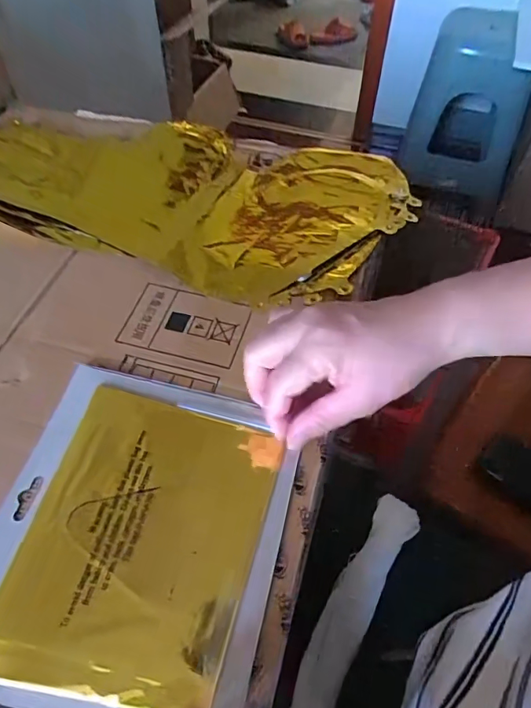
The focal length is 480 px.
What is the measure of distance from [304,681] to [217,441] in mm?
288

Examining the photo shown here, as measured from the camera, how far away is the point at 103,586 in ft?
0.811

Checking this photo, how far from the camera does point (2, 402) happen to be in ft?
1.067

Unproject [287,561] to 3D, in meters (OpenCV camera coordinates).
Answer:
(0.012, 0.120, 0.265)

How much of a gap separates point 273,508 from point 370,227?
28.1cm

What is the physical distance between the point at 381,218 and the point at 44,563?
388 mm

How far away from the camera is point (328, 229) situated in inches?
17.36

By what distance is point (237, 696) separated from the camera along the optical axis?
21.9 centimetres

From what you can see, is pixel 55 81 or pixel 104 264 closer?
pixel 104 264

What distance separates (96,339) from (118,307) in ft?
0.111

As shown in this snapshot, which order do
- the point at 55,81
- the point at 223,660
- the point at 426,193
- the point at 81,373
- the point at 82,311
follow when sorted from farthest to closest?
the point at 426,193
the point at 55,81
the point at 82,311
the point at 81,373
the point at 223,660

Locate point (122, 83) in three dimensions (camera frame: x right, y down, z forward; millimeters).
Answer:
(-359, -672, 1262)

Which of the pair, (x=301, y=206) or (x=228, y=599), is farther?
(x=301, y=206)

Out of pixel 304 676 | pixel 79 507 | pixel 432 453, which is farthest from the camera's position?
pixel 432 453

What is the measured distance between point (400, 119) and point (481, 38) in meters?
0.559

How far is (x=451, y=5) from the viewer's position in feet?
5.553

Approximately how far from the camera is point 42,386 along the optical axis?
0.333 m

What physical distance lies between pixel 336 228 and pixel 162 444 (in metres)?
0.257

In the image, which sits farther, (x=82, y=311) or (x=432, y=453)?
(x=432, y=453)

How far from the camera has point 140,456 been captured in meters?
0.294

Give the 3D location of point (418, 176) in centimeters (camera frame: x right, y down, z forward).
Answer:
(57.4, -65.8, 183.5)

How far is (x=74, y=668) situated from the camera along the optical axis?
0.742 ft

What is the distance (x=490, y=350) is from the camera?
0.298 meters
